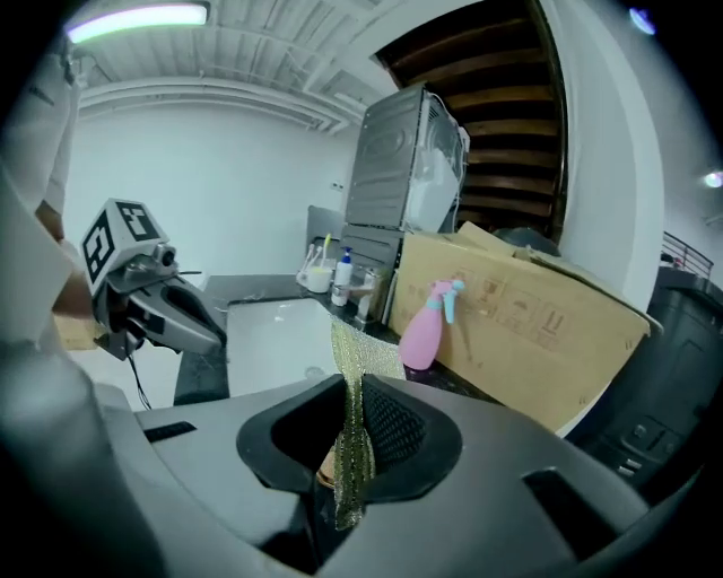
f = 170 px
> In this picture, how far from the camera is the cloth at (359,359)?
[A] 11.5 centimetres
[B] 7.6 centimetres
A
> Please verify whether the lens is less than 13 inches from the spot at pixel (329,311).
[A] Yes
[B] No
B
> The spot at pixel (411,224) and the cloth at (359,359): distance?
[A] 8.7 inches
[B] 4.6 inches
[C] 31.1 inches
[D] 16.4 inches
C
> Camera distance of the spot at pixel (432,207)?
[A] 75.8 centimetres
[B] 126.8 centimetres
A
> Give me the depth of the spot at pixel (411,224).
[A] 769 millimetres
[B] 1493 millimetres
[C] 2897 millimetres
A
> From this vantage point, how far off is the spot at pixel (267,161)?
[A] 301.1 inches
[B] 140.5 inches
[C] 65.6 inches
C
